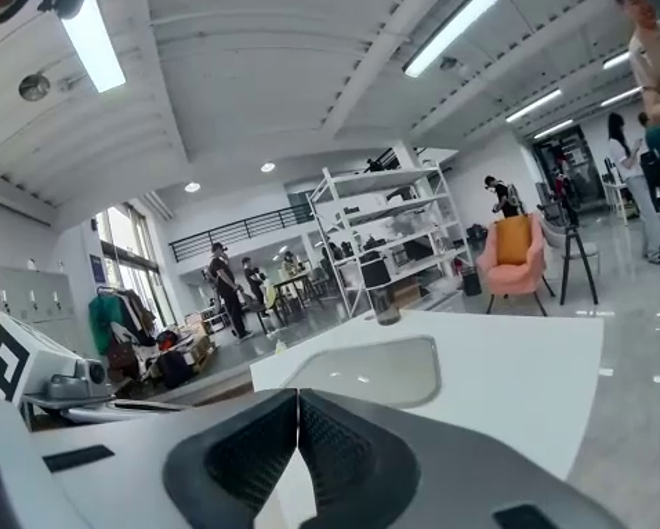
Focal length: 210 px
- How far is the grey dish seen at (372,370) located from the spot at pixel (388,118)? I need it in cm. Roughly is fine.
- 383 cm
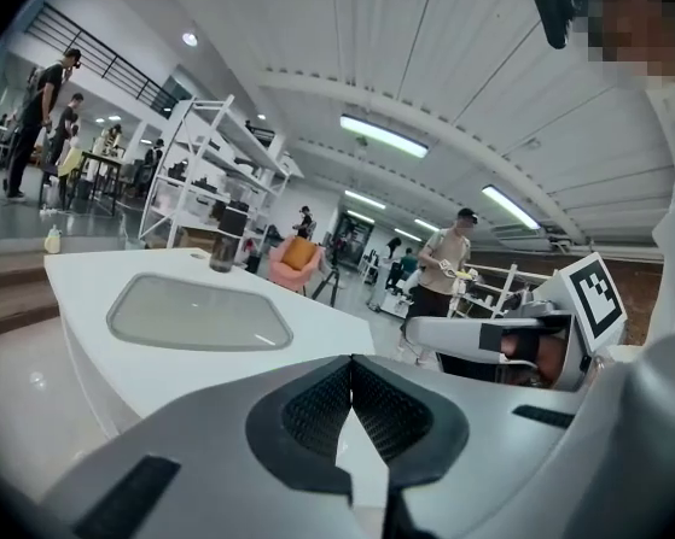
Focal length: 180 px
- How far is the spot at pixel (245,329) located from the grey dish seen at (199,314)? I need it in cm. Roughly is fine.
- 10 cm
